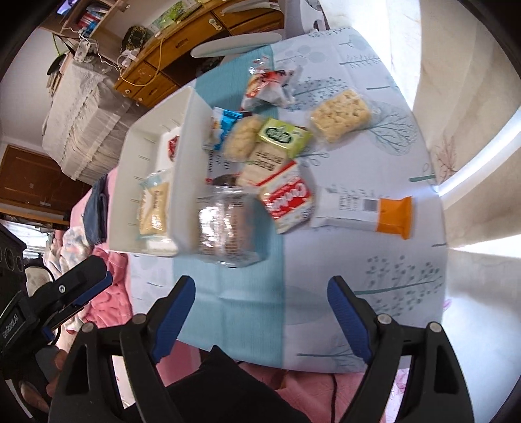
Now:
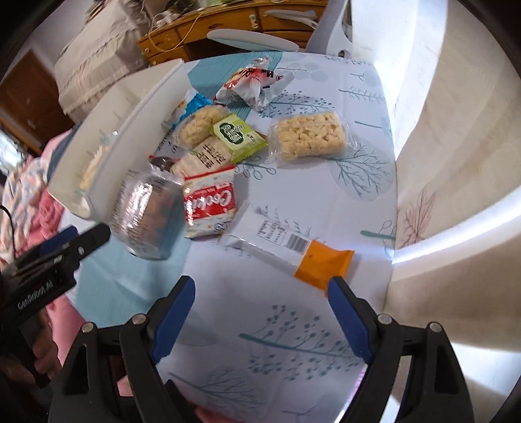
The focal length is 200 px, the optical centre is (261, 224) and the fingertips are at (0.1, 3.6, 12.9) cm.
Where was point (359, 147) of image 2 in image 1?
[380, 110]
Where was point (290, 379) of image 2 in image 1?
[397, 315]
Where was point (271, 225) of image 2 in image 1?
[347, 198]
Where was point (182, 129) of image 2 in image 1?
[231, 146]
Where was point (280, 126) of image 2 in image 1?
[316, 115]
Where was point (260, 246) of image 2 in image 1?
[346, 217]
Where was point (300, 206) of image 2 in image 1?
[359, 175]
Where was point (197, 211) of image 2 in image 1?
[281, 209]
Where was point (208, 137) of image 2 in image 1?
[256, 145]
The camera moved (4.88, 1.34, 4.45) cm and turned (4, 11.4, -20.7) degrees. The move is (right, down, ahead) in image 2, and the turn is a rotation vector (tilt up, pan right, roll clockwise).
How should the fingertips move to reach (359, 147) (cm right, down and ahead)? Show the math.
In image 1: (380, 110)
Lens distortion: too large to triangulate
Depth ≈ 22.7 cm
Right of the camera ≈ 12.9 cm
Down from the camera ≈ -10.2 cm
From the fingertips = (right, down, depth) - fingertips = (12.9, -10.2, 22.7) - (0.1, 3.6, 12.9) = (12.8, -13.8, 9.8) cm
Between the fingers? no
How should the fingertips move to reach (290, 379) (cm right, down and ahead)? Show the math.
In image 1: (397, 315)
Lens distortion: too large to triangulate
Depth ≈ 16.1 cm
Right of the camera ≈ 3.1 cm
Down from the camera ≈ 16.4 cm
From the fingertips = (right, down, depth) - fingertips = (3.1, 16.4, 16.1) - (0.1, 3.6, 12.9) = (3.0, 12.8, 3.2) cm
Between the fingers? no
